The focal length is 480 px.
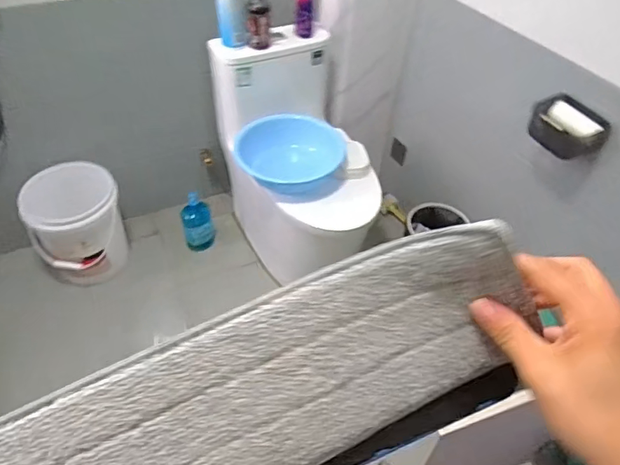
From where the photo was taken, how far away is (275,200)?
1.373 meters

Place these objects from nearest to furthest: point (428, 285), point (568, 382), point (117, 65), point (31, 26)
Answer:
point (568, 382), point (428, 285), point (31, 26), point (117, 65)

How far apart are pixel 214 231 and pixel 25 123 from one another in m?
0.683

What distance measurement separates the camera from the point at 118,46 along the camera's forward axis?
140.6 centimetres

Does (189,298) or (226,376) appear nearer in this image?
(226,376)

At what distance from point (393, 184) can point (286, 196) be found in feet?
2.128

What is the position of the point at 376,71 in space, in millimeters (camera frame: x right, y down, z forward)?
(223, -542, 1627)

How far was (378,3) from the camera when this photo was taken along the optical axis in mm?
1454

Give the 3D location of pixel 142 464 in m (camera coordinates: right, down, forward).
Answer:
(-0.099, 0.136, 0.279)

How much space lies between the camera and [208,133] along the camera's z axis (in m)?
1.689

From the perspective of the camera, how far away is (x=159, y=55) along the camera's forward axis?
4.857ft

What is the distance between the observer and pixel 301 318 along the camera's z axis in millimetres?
308

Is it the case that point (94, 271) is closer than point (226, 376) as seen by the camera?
No

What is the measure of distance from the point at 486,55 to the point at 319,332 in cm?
123.4

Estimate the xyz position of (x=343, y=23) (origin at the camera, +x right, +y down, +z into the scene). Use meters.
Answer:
(0.101, -0.643, 1.485)

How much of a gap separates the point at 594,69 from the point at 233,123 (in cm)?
96.1

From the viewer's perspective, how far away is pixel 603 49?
3.547 ft

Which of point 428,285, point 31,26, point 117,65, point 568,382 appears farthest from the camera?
point 117,65

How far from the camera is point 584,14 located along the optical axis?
1.093 m

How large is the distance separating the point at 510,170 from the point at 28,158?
4.637 feet

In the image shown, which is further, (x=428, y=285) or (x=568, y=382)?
(x=428, y=285)

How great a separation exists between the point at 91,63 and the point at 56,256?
592 millimetres

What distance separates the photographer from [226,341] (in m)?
0.298
